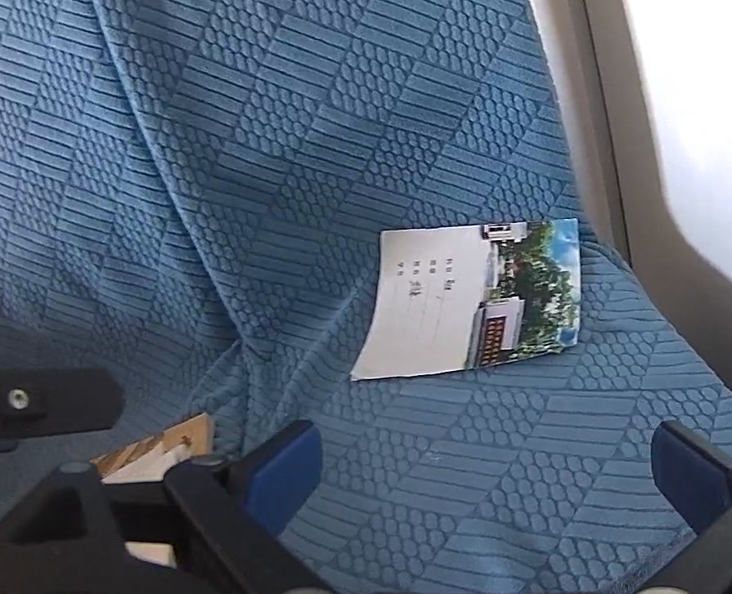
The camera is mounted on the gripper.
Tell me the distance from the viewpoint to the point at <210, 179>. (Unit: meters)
Close to 0.525 m.

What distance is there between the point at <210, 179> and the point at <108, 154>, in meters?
It comes to 0.119 m.

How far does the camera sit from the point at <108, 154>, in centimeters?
Somewhere near 54.2 cm.

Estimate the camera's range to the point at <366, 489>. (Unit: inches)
Around 16.0 in.

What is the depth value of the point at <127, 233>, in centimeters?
It's roughly 58.1 cm from the lens.

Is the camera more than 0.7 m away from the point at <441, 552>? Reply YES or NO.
NO

